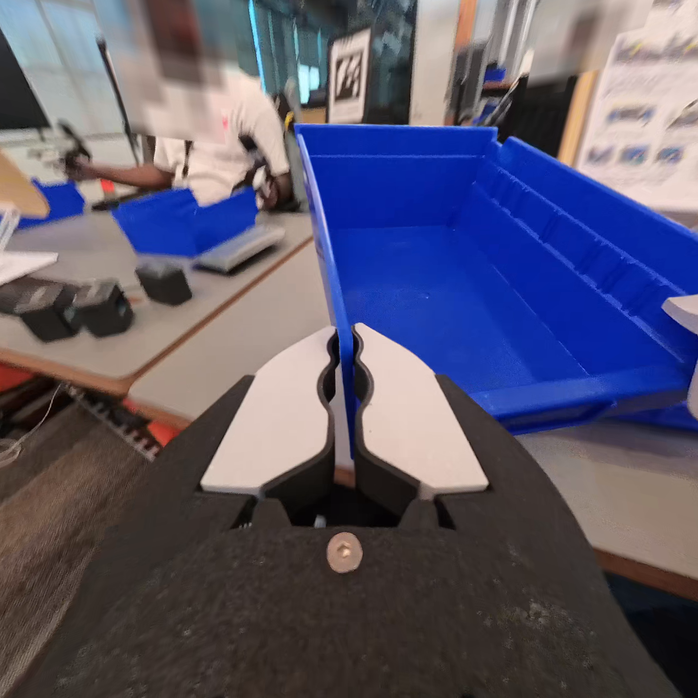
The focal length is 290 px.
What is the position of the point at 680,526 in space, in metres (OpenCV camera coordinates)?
(0.250, 0.134, 0.221)

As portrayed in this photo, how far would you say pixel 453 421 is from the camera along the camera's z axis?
0.257ft

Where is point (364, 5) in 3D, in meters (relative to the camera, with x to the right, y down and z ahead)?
(0.225, -4.882, 4.168)

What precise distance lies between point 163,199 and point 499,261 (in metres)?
0.87

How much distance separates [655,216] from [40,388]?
1.95 metres

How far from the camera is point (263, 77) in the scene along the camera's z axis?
4.87m

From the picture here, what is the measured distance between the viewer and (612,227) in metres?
0.20

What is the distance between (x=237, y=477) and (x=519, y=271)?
0.30 meters

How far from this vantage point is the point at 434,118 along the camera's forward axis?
455.4 cm

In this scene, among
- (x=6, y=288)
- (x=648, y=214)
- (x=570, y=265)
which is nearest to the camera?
(x=648, y=214)

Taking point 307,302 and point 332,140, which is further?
point 307,302

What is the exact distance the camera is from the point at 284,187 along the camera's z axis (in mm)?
1156

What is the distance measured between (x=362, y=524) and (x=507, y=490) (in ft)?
0.89

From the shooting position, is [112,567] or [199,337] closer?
[112,567]

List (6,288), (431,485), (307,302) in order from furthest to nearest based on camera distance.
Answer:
(6,288)
(307,302)
(431,485)

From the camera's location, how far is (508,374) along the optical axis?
217mm

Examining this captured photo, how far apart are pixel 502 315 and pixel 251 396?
0.24m

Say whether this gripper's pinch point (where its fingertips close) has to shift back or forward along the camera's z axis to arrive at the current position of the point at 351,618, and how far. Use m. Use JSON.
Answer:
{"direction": "back", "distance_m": 0.101}

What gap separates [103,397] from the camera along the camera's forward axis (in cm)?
128.3

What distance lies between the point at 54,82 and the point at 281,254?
494.9cm

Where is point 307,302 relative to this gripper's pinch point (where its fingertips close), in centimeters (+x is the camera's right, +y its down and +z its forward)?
(-6.9, -6.9, 35.4)

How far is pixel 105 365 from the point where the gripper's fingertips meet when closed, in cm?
41.2

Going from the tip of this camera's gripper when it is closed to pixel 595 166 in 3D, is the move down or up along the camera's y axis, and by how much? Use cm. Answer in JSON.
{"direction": "up", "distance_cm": 27.2}

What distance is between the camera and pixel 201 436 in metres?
0.07

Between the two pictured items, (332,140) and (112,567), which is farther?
(332,140)

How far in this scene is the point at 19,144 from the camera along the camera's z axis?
3.21 metres

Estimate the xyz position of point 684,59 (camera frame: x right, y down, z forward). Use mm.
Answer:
(470, -406, 410)
